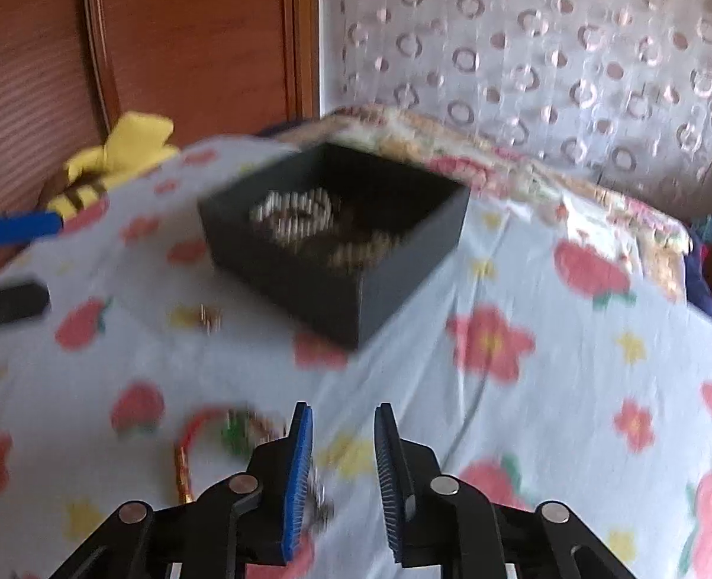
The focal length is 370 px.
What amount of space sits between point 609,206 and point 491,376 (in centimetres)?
112.3

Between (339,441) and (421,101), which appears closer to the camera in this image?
(339,441)

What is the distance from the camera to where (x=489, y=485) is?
141 mm

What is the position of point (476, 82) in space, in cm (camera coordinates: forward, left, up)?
(166.0, -64.5, 112.5)

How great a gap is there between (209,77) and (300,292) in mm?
1009

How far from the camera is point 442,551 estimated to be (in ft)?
0.20

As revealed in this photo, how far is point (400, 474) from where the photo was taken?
0.257 feet

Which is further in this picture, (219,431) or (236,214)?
(236,214)

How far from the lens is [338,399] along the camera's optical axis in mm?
175

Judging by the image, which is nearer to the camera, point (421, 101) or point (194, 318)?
point (194, 318)

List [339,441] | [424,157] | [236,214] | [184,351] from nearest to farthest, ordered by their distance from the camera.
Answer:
[339,441] < [184,351] < [236,214] < [424,157]

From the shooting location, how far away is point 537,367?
0.19 meters

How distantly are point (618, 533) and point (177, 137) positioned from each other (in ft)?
3.70

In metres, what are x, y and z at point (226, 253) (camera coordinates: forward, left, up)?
(0.221, 0.081, 0.024)

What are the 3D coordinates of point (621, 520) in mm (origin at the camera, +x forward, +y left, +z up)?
(119, -137, -111)

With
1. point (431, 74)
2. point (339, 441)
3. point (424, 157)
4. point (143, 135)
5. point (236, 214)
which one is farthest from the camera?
point (431, 74)

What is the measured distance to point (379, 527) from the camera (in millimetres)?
128

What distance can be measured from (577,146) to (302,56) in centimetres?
142.9

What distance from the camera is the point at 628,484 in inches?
5.22

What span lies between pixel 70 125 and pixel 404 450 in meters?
0.95

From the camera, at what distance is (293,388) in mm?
178

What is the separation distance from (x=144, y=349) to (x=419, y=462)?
18.0 cm

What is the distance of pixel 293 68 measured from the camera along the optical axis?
45.30 inches
